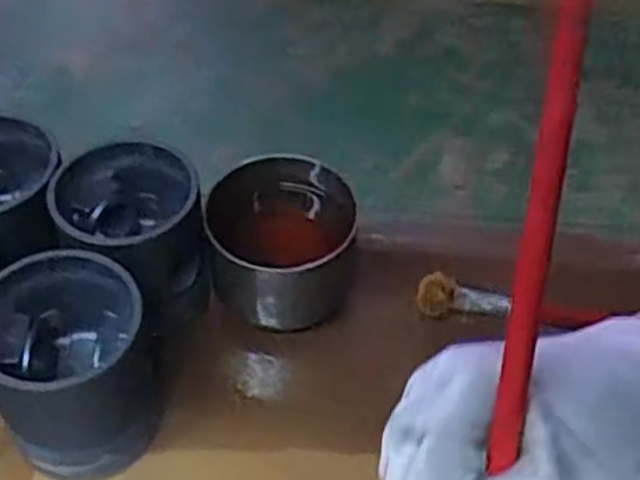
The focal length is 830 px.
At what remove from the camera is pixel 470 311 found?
0.580 m

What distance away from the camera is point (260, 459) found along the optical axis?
20.09 inches

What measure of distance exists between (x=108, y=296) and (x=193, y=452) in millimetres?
110

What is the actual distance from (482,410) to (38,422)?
0.972 feet

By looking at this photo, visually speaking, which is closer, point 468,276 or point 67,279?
point 67,279

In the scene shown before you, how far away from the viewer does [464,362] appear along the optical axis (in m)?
0.289

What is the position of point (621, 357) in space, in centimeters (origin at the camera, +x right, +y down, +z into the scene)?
(10.5, 4.1, 29.4)

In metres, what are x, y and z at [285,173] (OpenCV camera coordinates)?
(-0.024, -0.047, 0.582)

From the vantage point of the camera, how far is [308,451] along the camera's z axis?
20.27 inches

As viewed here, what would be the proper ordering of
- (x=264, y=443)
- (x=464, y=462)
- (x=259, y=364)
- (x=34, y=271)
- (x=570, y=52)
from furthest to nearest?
(x=259, y=364) > (x=264, y=443) > (x=34, y=271) > (x=464, y=462) > (x=570, y=52)

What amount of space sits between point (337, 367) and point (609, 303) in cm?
21.3

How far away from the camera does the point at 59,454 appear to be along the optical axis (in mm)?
478

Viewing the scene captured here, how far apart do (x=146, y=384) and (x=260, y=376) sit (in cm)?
8.5

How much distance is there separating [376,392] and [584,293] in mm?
183

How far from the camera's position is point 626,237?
2.071 ft

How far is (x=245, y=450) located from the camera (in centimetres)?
51.3

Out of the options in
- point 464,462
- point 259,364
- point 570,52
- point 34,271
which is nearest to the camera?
point 570,52

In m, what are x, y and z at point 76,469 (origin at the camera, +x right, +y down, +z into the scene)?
(-0.144, 0.136, 0.483)

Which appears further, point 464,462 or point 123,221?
point 123,221

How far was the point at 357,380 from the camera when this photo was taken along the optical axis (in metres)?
0.561

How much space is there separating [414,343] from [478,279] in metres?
0.080

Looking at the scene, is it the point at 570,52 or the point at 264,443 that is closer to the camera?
the point at 570,52

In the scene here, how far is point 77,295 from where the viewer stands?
49.1 cm
